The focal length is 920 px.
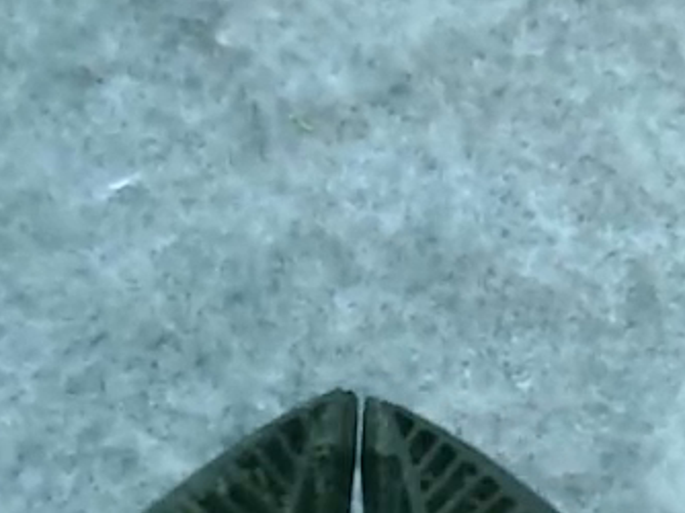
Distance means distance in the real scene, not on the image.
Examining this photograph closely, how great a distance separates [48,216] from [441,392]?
65 millimetres

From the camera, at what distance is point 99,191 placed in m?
0.14

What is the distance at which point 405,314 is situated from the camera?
13.7cm

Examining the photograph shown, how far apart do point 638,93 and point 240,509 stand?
0.08 metres

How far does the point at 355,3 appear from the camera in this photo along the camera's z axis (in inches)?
5.68

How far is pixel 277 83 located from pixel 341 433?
5.7 centimetres

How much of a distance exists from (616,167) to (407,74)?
3.5 cm

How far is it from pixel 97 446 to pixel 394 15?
7.9 cm

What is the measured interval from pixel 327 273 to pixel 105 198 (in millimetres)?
36

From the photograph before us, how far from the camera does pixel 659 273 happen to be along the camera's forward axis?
13.4 centimetres

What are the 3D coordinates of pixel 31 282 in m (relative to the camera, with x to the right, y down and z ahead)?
(-0.046, 0.004, 0.144)

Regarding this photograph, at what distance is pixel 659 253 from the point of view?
5.27 inches

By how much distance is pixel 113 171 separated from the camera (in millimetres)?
145

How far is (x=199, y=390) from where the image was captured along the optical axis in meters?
0.14

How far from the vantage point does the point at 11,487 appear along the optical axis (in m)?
0.14

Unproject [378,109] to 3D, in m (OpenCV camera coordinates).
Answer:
(0.006, -0.023, 0.142)

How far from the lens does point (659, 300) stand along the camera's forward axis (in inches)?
5.24

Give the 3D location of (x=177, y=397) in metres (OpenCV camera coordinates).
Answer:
(-0.024, 0.021, 0.139)
